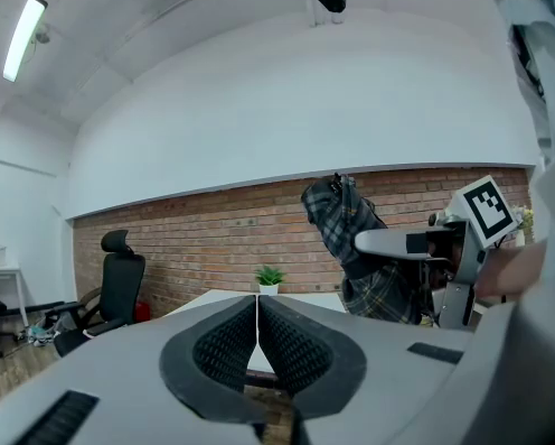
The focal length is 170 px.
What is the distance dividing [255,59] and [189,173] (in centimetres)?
103.9

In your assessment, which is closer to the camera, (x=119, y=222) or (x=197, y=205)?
(x=197, y=205)

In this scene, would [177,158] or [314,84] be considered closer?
[314,84]

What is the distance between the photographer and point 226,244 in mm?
1086

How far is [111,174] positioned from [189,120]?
1.046m

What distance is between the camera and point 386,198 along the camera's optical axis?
94.7cm

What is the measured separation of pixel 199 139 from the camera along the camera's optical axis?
1010 mm

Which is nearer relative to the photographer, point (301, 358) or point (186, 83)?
point (301, 358)

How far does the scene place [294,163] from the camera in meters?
0.907

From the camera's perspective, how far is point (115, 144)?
119.6cm

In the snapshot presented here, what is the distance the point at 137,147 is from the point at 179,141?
54.1cm

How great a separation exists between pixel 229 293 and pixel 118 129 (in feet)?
6.748

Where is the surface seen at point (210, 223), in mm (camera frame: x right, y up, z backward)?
(-460, -10, -1112)

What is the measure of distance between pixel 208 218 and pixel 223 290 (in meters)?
0.513

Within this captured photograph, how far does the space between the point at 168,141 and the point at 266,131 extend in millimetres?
790

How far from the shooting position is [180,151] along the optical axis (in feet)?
3.384

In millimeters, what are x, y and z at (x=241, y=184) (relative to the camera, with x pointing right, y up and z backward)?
(-217, 230, -982)

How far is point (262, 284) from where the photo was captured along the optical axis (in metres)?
0.917

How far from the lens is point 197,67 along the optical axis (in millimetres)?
1078

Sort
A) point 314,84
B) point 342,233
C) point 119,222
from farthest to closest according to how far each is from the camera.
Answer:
point 119,222 > point 314,84 > point 342,233

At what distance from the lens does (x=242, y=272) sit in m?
1.059

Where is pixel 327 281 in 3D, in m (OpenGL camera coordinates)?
(0.299, -0.352, -0.976)

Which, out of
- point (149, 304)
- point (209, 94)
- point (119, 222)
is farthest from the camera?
point (119, 222)
